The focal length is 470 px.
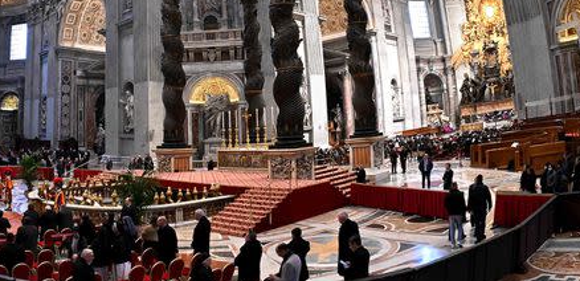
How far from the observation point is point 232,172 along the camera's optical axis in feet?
43.2

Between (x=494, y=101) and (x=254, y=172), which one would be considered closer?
(x=254, y=172)

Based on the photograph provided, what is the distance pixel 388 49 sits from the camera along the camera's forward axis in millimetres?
32547

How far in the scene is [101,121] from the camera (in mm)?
30920

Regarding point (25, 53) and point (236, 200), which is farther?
point (25, 53)

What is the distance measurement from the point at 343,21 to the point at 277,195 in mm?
23952

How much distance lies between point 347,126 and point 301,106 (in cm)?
2062

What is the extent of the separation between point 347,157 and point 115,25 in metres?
14.7

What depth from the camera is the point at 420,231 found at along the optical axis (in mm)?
8784

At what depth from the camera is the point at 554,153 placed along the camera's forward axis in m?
13.8

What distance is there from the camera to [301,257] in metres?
5.06

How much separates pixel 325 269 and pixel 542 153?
368 inches

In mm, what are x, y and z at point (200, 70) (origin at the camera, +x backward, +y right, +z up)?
(-23137, -4561, 3511)

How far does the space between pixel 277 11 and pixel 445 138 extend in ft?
49.4

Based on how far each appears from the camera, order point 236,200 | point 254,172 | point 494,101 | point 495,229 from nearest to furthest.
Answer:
1. point 495,229
2. point 236,200
3. point 254,172
4. point 494,101

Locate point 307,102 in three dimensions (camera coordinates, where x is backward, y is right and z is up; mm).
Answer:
(-24560, 779, 1947)

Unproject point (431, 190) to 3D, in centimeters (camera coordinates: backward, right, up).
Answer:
(-999, 271, -98)

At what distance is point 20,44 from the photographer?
3187 cm

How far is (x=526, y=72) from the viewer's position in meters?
18.5

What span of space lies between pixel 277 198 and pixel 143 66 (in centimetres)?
1452

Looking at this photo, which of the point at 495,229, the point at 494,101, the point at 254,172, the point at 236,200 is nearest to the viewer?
the point at 495,229

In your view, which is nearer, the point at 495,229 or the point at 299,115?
the point at 495,229

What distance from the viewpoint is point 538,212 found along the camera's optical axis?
6.55 m
